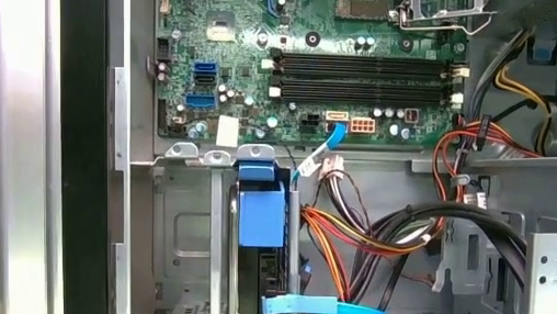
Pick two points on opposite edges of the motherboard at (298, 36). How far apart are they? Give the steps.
True span ~ 24.6 cm
Endpoints: (157, 36), (466, 38)
Span in pixels = sqrt((466 - 157)**2 + (38 - 36)**2) = 309 px
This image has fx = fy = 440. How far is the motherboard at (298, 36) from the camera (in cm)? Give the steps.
Depth = focal length * true span / span in pixels = 440 * 24.6 / 309 = 35.0 cm
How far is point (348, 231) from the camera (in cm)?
29.2
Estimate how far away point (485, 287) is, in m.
0.321
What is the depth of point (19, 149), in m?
0.352
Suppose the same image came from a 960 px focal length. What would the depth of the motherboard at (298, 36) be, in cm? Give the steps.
Depth = focal length * true span / span in pixels = 960 * 24.6 / 309 = 76.4 cm
